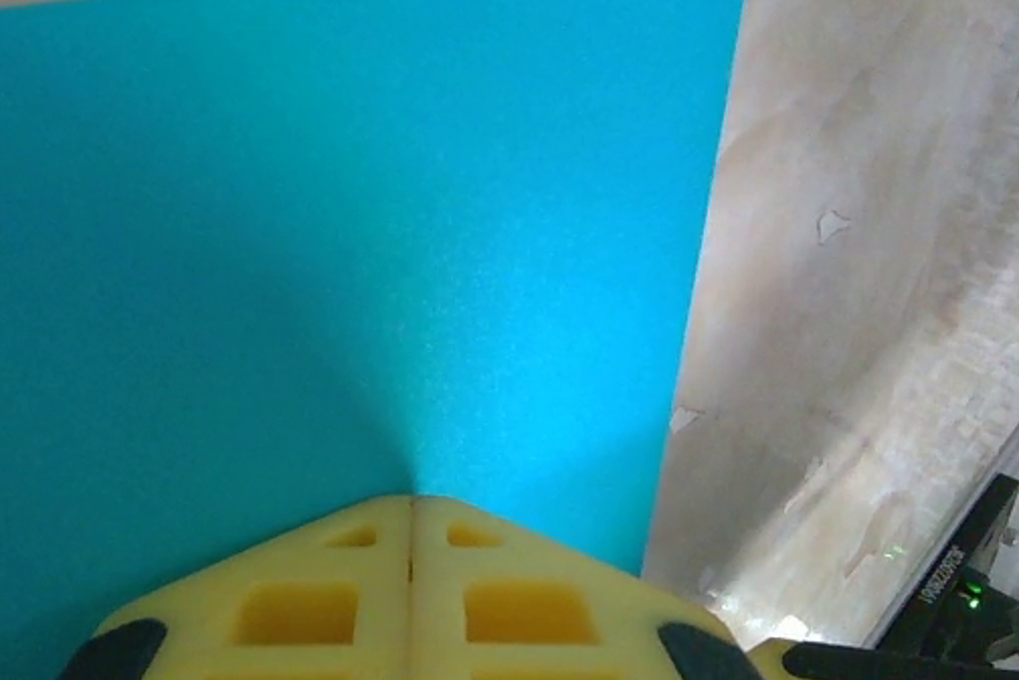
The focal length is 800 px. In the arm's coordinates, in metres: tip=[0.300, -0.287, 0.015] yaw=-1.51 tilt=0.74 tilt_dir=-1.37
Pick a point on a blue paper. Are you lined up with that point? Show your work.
Blue paper: at (154, 280)
Going straight down, the gripper lands at: (404, 533)
Error right in the image ≈ -0.027 m
Error up in the image ≈ 0.042 m
Image right, in the arm's axes = (cos(yaw), sin(yaw)) = (cos(-1.51), sin(-1.51)) = (0.061, -0.998)
Image up, in the arm's axes = (-sin(yaw), cos(yaw)) = (0.998, 0.061)
Move = error right × image right + error up × image up = -0.027 × (0.061, -0.998) + 0.042 × (0.998, 0.061) = (0.040, 0.030) m
Goal = tip + move = (0.300, -0.287) + (0.040, 0.030) = (0.340, -0.257) m
Length of the move = √(0.040² + 0.030²) = 0.050 m
Lined up (within 0.02 m)? 0.050 ≥ 0.02, so no
